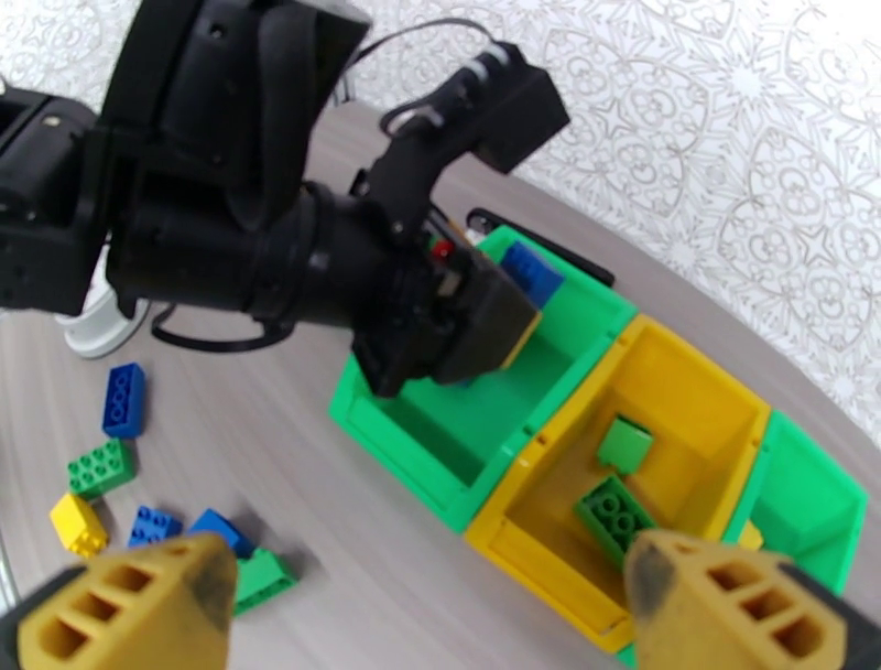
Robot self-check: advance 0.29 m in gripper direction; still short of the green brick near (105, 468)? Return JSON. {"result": false}
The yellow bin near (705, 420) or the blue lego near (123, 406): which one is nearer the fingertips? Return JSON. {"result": "yellow bin"}
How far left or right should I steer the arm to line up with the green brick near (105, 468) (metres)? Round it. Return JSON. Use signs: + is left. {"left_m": 0.26}
